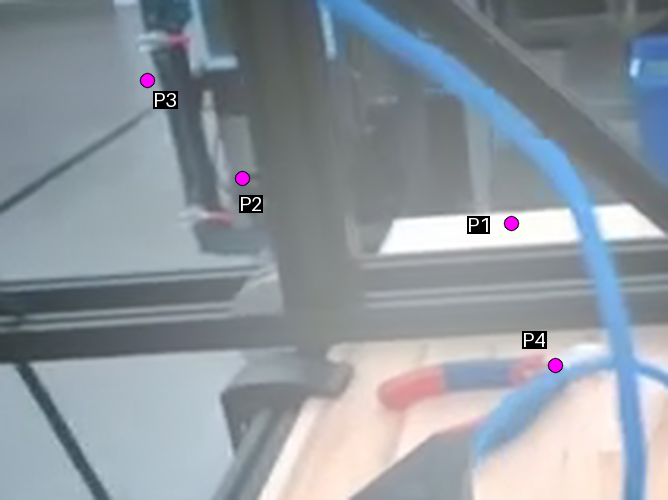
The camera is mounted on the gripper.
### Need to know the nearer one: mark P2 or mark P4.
mark P4

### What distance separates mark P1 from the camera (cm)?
67 centimeters

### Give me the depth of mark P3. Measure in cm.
473 centimeters

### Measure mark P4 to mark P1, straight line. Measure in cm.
22 centimeters

